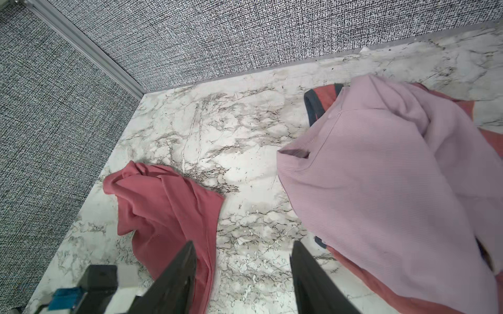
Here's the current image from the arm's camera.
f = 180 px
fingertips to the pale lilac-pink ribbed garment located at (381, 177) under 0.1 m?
no
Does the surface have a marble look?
Yes, white with grey-brown veining.
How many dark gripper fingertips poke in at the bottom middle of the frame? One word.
Two
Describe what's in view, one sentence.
A white marble-patterned surface with a small red cloth on the left and a heap of pinkish and reddish fabric on the right, with grey woven panels behind and dark gripper fingers at the bottom edge.
